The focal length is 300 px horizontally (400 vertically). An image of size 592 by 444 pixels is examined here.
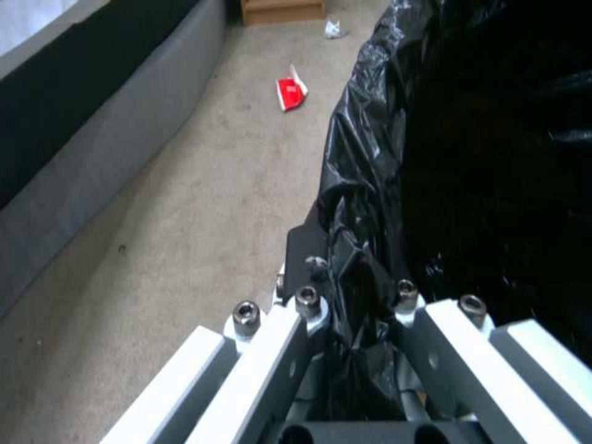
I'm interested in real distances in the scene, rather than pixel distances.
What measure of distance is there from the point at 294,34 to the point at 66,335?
45.83 inches

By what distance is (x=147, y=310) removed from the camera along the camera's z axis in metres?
0.573

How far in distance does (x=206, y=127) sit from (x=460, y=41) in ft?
2.884

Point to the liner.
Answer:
[462, 154]

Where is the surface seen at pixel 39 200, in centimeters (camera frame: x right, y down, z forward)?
(-49.6, -3.8, 58.0)

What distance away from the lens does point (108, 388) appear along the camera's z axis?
496mm

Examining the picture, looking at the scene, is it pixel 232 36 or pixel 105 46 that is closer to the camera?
pixel 105 46

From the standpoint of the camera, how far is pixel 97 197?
723 mm

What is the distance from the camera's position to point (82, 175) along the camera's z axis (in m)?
0.666

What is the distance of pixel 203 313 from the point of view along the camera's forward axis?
0.564 meters

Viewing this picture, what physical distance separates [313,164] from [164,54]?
18.27 inches

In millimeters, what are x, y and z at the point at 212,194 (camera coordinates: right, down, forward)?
(-204, -58, 744)

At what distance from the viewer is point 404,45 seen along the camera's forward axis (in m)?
0.118

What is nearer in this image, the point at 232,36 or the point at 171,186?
the point at 171,186

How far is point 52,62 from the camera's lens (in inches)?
20.21

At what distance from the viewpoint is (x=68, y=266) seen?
646 millimetres

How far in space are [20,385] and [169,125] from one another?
577 millimetres

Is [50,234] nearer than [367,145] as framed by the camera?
No
